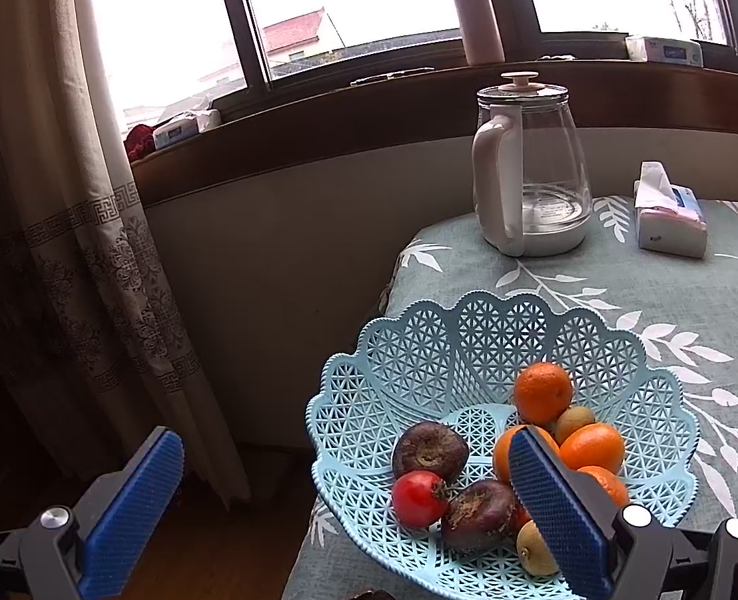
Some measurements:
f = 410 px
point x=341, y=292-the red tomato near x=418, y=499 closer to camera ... red tomato near x=418, y=499
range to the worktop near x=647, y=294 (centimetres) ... 33.2
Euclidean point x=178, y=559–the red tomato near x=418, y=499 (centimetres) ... 105.8
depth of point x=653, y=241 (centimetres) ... 39.9
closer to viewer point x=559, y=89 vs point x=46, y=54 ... point x=559, y=89
